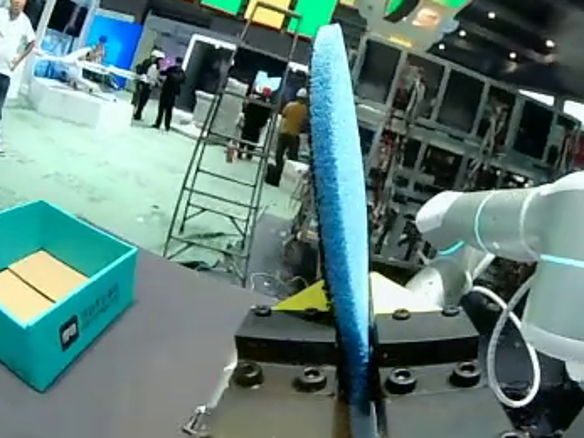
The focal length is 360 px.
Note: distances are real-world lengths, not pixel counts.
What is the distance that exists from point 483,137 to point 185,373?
223.4cm

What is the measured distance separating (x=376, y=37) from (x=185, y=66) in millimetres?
5403

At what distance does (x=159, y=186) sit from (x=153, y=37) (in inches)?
159.59

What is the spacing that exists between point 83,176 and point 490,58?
712.5cm

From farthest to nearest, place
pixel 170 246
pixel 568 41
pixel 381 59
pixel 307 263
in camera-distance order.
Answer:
pixel 568 41 > pixel 307 263 > pixel 170 246 > pixel 381 59

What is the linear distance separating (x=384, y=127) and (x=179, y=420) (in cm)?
202.0

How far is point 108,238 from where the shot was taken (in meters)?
0.72

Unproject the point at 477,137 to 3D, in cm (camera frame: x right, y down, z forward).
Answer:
(121.6, -51.6, 208.1)

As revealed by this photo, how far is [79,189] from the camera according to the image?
3.06 metres

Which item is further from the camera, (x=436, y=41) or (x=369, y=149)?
(x=436, y=41)

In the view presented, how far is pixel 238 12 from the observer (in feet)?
19.87

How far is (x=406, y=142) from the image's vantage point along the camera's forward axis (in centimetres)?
219.4

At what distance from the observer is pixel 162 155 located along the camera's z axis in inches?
203.18

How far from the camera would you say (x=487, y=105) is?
201.7cm

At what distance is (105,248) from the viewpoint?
72.7 centimetres

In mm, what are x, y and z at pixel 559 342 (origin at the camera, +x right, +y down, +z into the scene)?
(221, 125, 237)

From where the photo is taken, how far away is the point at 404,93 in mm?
2054

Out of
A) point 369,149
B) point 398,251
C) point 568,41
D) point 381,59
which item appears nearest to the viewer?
point 381,59

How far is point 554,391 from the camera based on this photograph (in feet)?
5.50

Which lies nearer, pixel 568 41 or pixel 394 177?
pixel 394 177

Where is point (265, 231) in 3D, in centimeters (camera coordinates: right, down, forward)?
(-27.9, 13.3, 367.3)

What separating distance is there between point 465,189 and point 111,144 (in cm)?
476.3

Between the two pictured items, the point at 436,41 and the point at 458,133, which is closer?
the point at 458,133
